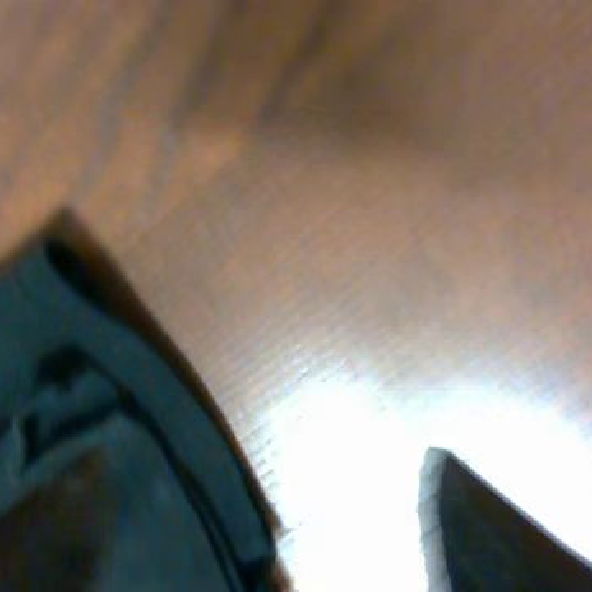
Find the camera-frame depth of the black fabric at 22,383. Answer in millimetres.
201
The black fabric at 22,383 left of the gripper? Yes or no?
Yes
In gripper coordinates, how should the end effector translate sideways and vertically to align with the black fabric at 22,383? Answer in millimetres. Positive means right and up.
-93, -43
